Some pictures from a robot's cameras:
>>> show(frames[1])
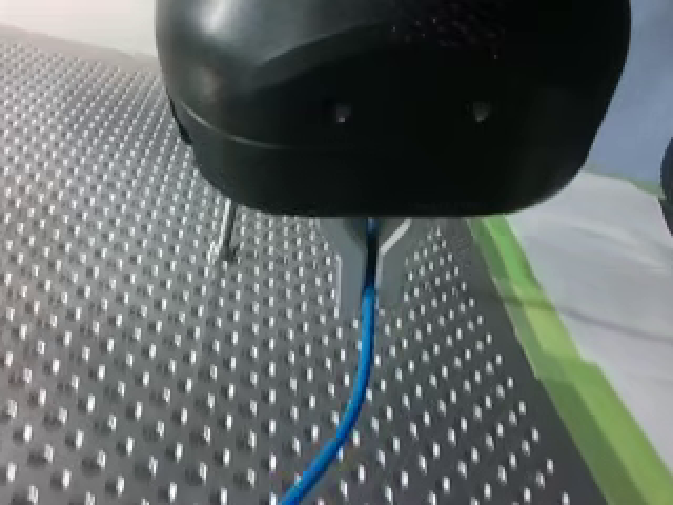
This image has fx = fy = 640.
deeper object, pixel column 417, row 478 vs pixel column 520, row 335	pixel column 520, row 335
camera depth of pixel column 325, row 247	0.451 m
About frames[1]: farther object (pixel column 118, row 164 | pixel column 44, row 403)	pixel column 118, row 164
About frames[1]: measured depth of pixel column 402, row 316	0.399 m
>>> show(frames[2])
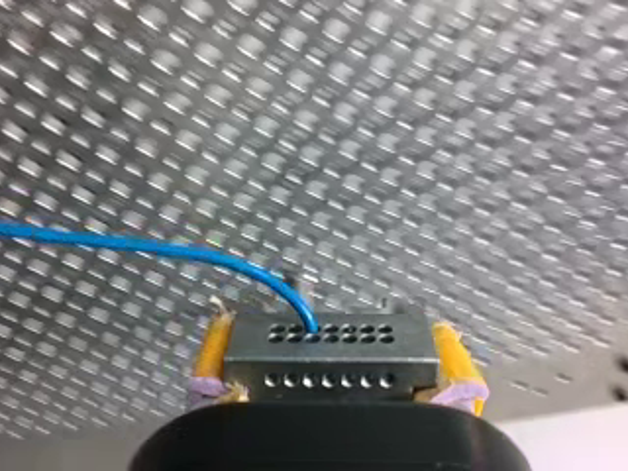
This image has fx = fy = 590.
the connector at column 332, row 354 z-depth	0.113 m
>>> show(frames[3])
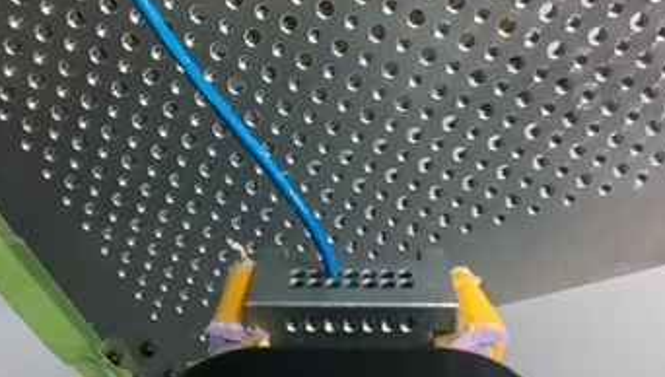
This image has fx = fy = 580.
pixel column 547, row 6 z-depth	0.287 m
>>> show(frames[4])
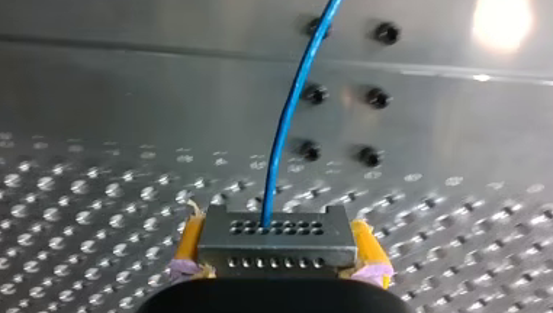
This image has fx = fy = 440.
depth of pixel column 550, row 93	0.202 m
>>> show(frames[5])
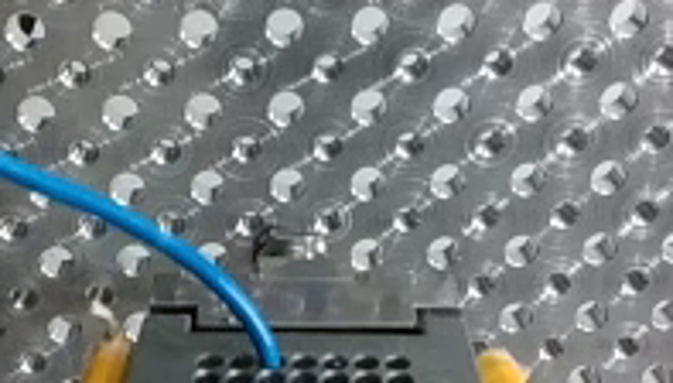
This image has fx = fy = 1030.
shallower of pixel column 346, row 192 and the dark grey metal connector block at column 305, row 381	the dark grey metal connector block at column 305, row 381
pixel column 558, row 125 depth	0.254 m
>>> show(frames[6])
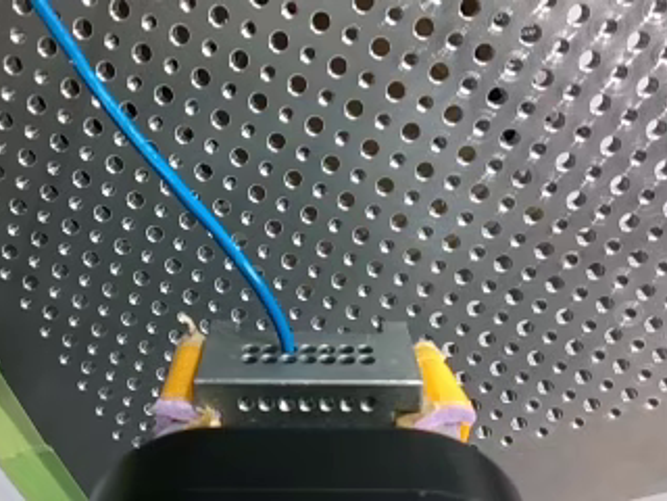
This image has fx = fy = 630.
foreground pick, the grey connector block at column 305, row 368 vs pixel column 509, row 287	the grey connector block at column 305, row 368
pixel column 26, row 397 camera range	0.374 m
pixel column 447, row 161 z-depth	0.300 m
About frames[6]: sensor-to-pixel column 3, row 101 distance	0.298 m
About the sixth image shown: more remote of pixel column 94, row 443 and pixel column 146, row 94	pixel column 94, row 443
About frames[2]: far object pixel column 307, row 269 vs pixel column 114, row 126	pixel column 307, row 269
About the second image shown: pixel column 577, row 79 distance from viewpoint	0.291 m
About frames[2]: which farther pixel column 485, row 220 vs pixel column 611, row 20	pixel column 485, row 220
